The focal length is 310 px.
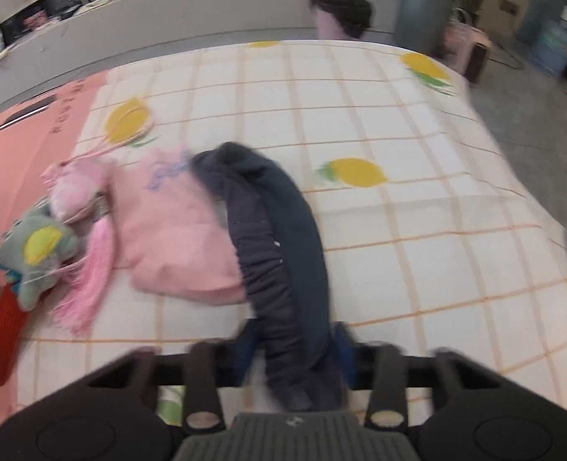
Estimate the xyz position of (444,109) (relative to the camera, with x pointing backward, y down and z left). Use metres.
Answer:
(-0.263, -0.122, -0.156)

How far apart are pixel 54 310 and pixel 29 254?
4.0 cm

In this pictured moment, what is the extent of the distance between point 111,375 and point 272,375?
72 mm

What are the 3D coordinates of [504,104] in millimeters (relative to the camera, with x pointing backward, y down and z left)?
(-1002, -558, -915)

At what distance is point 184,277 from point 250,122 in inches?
5.64

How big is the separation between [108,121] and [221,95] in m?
0.12

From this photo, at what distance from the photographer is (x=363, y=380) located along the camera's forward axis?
0.09m

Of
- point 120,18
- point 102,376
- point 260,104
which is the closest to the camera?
point 102,376

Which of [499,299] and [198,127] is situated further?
[198,127]

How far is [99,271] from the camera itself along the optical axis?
0.555 ft

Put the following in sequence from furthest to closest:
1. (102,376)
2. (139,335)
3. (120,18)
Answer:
(120,18) → (139,335) → (102,376)

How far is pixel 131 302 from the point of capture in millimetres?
167

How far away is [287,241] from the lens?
149 mm

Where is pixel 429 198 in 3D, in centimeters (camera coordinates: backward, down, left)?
(-19.7, -2.3, -9.9)

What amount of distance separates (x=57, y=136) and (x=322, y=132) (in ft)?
0.89

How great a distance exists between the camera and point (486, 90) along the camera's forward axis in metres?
1.04

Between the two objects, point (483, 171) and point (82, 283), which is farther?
point (483, 171)

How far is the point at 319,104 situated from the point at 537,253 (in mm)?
217

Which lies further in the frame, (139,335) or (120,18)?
(120,18)

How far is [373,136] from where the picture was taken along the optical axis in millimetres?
235

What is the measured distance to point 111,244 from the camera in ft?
0.58

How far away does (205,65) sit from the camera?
0.981ft

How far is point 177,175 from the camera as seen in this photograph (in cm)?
21.6
